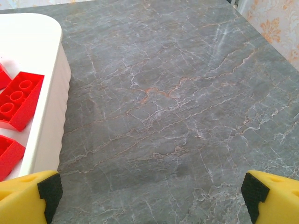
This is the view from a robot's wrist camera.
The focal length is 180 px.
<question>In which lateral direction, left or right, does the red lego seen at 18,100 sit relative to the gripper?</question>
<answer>Left</answer>
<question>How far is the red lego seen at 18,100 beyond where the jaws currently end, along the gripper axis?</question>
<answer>10.0cm</answer>
